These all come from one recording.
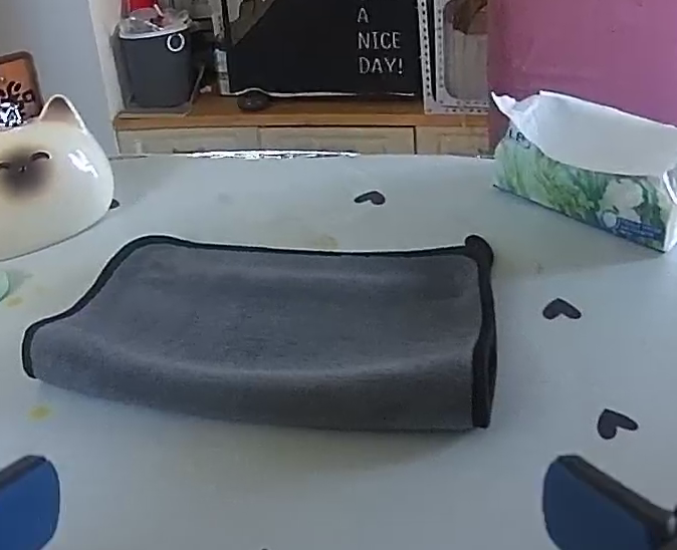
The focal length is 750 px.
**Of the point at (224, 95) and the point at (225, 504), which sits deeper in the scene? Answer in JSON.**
{"answer": "point at (224, 95)"}

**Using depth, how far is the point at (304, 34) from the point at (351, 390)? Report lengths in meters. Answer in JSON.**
{"answer_m": 1.937}

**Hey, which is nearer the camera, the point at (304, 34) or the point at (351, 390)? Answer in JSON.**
{"answer": "point at (351, 390)"}

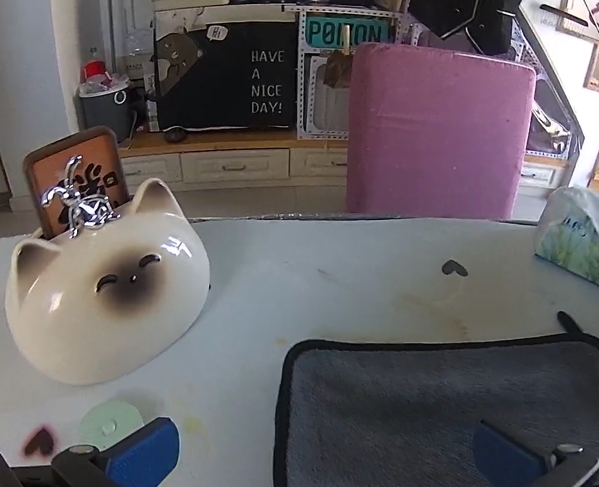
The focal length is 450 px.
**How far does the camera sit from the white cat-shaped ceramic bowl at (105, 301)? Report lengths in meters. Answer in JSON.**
{"answer_m": 0.284}

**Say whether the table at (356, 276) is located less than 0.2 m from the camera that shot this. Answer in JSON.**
{"answer": false}

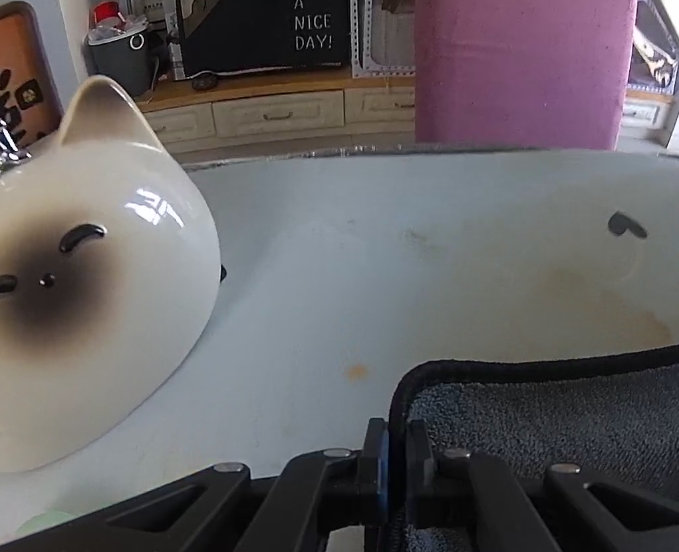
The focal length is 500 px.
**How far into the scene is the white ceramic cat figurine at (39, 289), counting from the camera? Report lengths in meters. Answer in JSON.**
{"answer_m": 0.145}

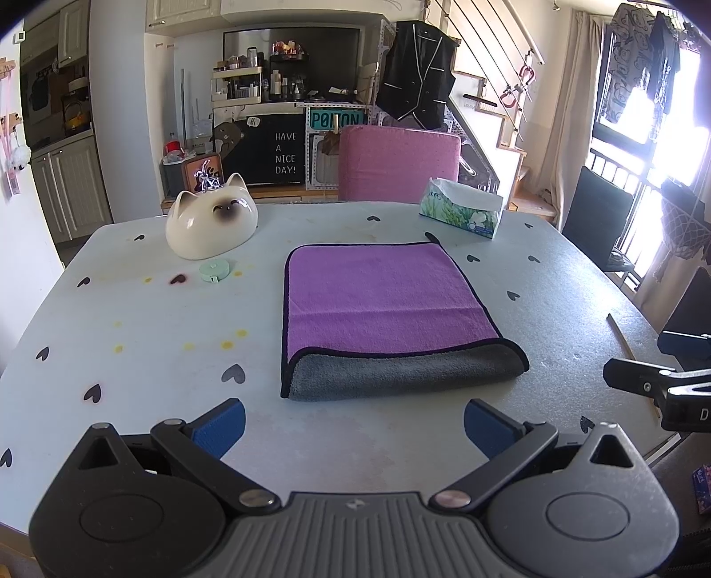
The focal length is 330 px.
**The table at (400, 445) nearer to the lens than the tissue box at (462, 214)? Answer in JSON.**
{"answer": true}

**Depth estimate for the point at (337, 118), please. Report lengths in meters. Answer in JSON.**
{"answer_m": 1.749}

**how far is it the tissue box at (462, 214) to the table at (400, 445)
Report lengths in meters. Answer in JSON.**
{"answer_m": 0.523}

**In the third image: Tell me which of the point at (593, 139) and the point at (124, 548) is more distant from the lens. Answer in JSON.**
{"answer": "point at (593, 139)"}

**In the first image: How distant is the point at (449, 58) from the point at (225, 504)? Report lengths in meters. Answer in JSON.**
{"answer_m": 1.870}

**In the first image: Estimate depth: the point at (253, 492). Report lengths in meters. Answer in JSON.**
{"answer_m": 0.390}

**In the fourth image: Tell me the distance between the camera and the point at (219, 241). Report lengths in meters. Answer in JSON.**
{"answer_m": 0.523}

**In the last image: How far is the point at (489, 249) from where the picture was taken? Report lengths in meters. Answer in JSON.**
{"answer_m": 0.630}

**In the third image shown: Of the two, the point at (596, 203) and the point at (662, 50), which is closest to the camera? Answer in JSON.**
{"answer": "point at (596, 203)"}

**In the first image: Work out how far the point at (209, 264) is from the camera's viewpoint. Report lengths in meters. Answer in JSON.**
{"answer_m": 0.566}

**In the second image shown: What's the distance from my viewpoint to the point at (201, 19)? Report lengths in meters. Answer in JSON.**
{"answer_m": 1.663}

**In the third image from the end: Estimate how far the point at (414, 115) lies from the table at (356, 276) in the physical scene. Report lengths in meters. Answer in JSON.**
{"answer_m": 1.323}

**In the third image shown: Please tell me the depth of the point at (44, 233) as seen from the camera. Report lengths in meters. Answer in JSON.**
{"answer_m": 0.148}

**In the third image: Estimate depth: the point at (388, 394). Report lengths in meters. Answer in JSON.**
{"answer_m": 0.201}

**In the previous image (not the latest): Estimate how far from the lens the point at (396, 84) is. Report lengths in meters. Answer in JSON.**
{"answer_m": 1.692}

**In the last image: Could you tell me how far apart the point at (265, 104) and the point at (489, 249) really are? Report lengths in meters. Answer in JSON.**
{"answer_m": 1.792}

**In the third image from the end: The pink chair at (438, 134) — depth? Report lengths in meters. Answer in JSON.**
{"answer_m": 1.620}

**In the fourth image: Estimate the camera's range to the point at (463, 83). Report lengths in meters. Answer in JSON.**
{"answer_m": 1.635}

